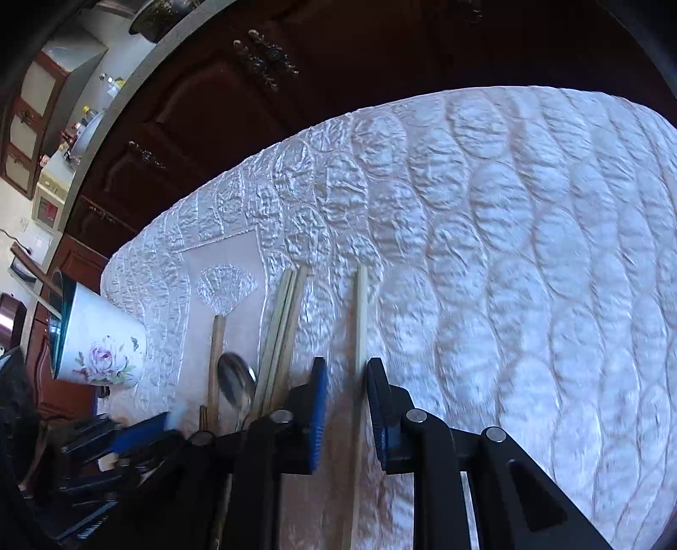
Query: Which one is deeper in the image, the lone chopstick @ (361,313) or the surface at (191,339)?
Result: surface at (191,339)
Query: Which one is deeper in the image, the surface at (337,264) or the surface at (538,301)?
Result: surface at (337,264)
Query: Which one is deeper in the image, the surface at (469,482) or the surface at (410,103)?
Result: surface at (410,103)
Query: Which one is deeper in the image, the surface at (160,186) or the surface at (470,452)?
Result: surface at (160,186)
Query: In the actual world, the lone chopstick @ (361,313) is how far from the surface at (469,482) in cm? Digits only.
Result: 9.8
